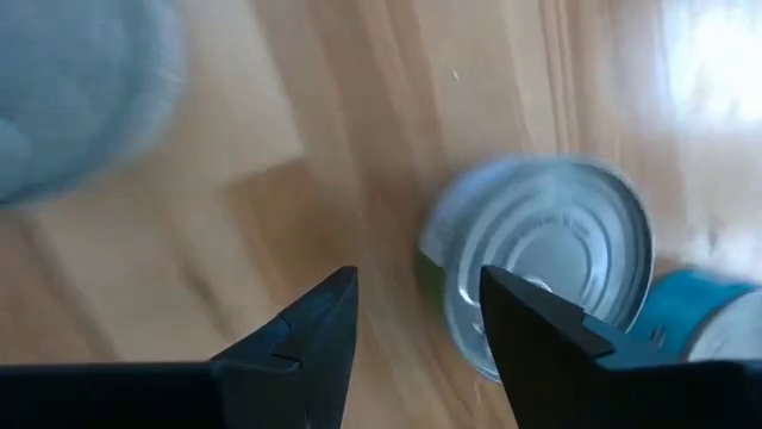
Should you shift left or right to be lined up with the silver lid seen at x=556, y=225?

right

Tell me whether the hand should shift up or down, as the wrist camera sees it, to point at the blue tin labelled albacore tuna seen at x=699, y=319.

down

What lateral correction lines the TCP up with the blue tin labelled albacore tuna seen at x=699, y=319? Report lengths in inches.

5.2 inches to the right

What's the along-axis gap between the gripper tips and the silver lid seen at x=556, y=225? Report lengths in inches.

around 1.4 inches

